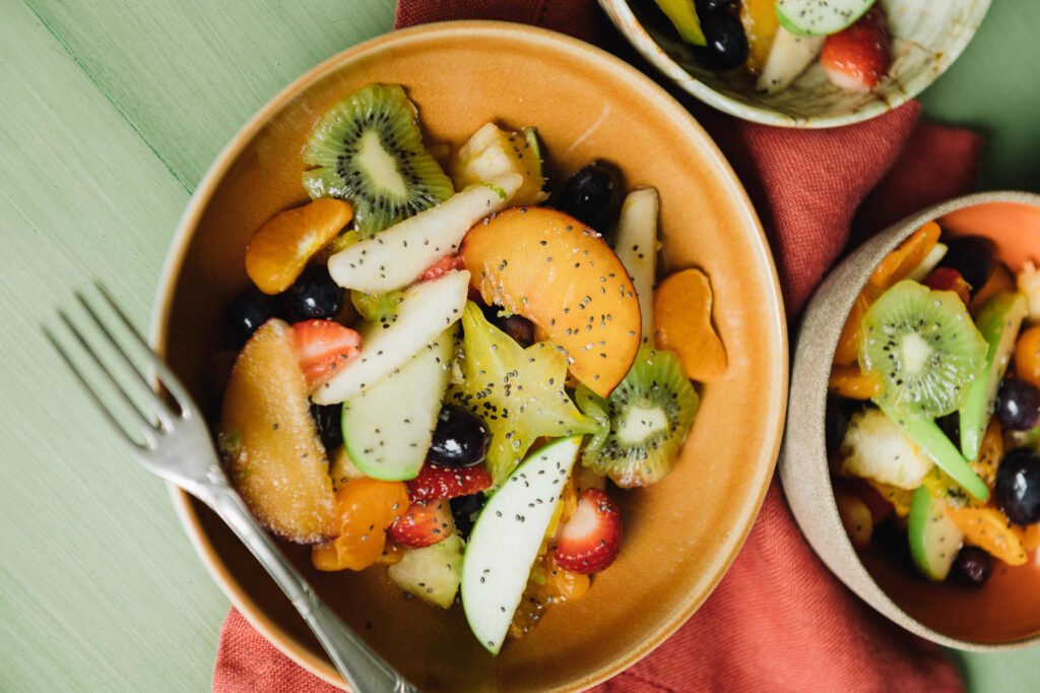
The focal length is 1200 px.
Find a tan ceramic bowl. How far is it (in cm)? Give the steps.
Pixel: (694, 235)
Endpoints: (424, 27), (595, 683)
Size in pixels = sqrt((595 - 424)**2 + (683 - 27)**2) = 678 px
Real size ~ 22.0 cm
Distance from the camera = focal length * real size / size in pixels = 1200 * 22.0 / 678 = 38.9 cm
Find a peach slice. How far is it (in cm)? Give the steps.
Pixel: (275, 440)
Endpoints: (257, 330), (299, 543)
Size in pixels = sqrt((299 - 257)**2 + (543 - 330)**2) = 217 px
Real size ~ 6.5 cm
Distance from the camera = focal length * real size / size in pixels = 1200 * 6.5 / 217 = 35.9 cm
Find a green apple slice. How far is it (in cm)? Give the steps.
Pixel: (512, 540)
Endpoints: (474, 634), (562, 438)
Size in pixels = sqrt((562 - 474)**2 + (634 - 438)**2) = 215 px
Real size ~ 6.9 cm
Distance from the camera = focal length * real size / size in pixels = 1200 * 6.9 / 215 = 38.5 cm
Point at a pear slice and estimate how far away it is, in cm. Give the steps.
Pixel: (418, 239)
Endpoints: (339, 285), (522, 180)
Size in pixels = sqrt((522 - 339)**2 + (285 - 180)**2) = 211 px
Real size ~ 6.5 cm
Distance from the camera = focal length * real size / size in pixels = 1200 * 6.5 / 211 = 37.0 cm
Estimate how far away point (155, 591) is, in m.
0.420
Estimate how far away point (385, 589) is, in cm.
39.5
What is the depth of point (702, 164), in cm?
38.5
